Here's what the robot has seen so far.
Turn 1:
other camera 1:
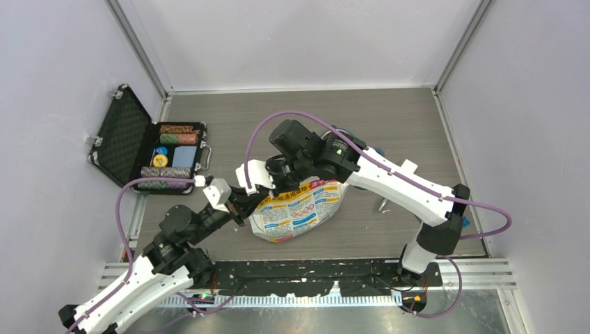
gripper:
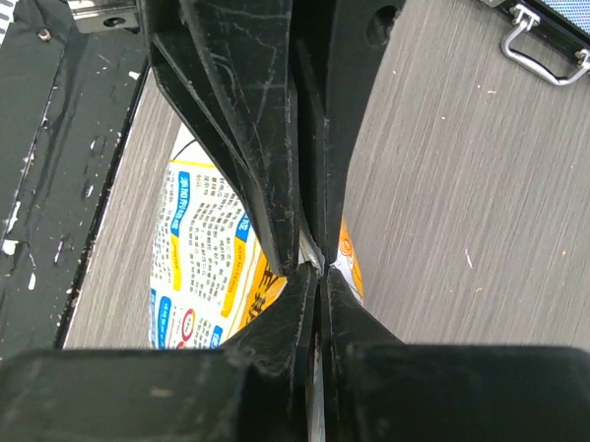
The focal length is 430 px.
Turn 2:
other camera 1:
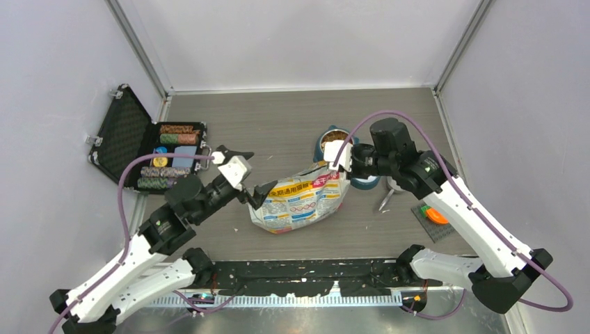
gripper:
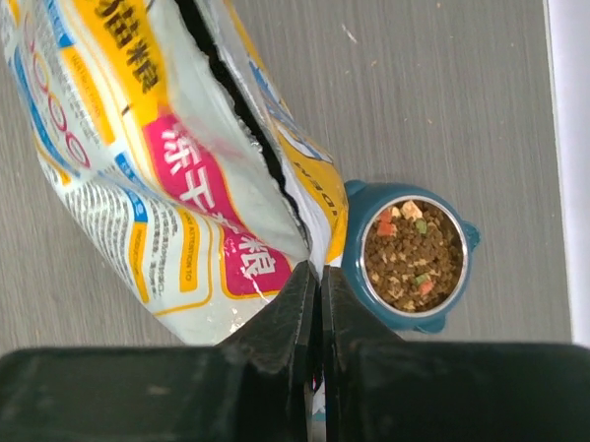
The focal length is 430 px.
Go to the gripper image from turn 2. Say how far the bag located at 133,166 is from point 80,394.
15.2 centimetres
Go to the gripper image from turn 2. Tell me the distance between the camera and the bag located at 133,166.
17.4 centimetres
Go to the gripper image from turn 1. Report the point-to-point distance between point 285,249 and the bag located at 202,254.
12.2 centimetres
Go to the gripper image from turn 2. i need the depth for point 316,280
12.7 centimetres
